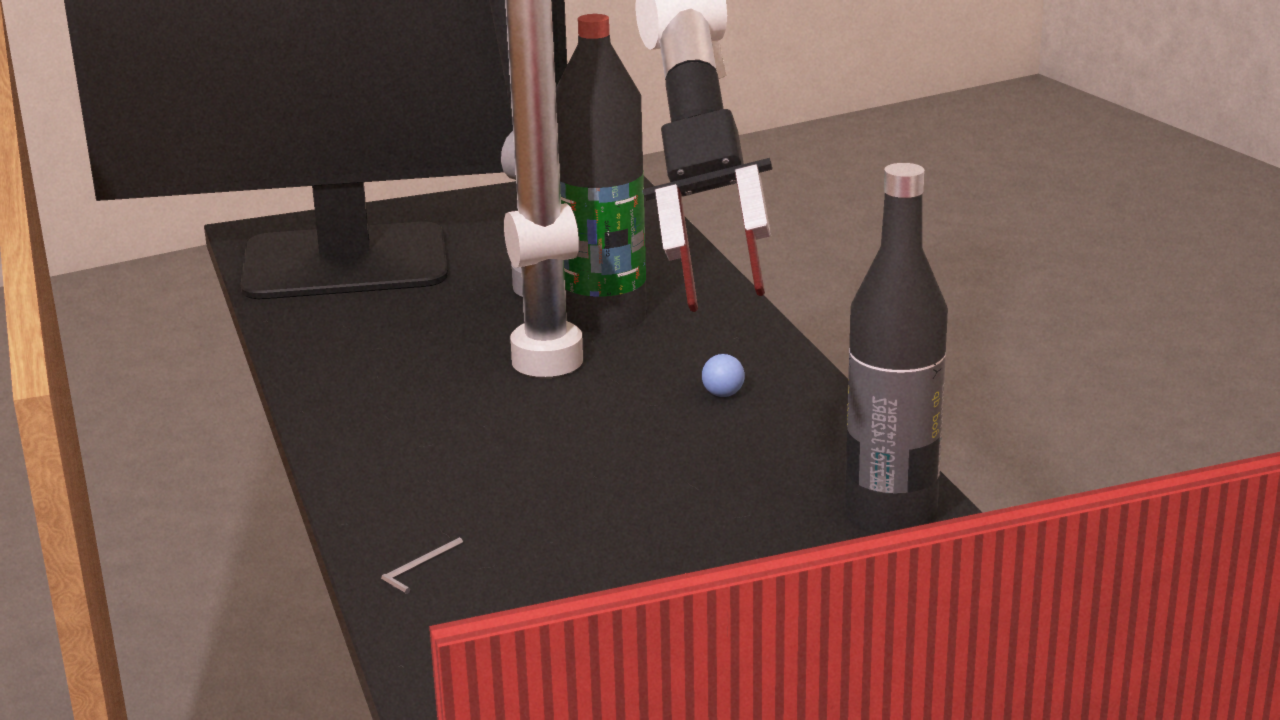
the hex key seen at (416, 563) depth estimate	1.50 meters
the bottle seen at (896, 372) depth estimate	1.46 meters
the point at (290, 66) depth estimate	1.96 meters
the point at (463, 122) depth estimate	2.01 meters
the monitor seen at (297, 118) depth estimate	1.99 meters
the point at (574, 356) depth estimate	1.80 meters
